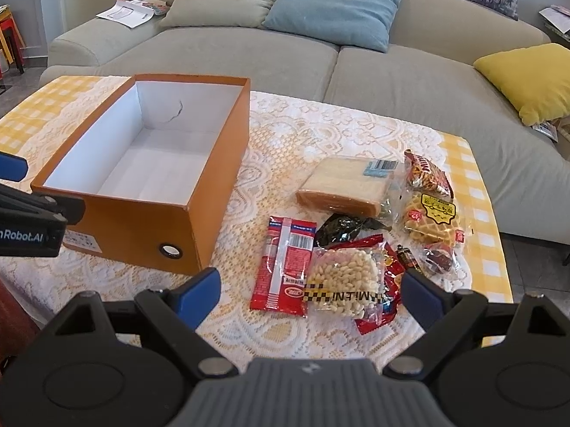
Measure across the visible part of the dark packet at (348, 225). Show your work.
True span ≈ 3.2 cm
Edges: (346, 215), (353, 239)
Span in the image = √((353 - 346)² + (239 - 215)²) = 25 px
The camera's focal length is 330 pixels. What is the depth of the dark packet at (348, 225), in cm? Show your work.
Depth = focal length × true span / span in the image = 330 × 3.2 / 25 = 42.2 cm
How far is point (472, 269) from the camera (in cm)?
40.8
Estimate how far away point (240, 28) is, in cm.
101.7
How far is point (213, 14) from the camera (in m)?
1.00
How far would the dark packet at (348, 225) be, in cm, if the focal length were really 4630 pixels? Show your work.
Depth = focal length × true span / span in the image = 4630 × 3.2 / 25 = 592.6 cm
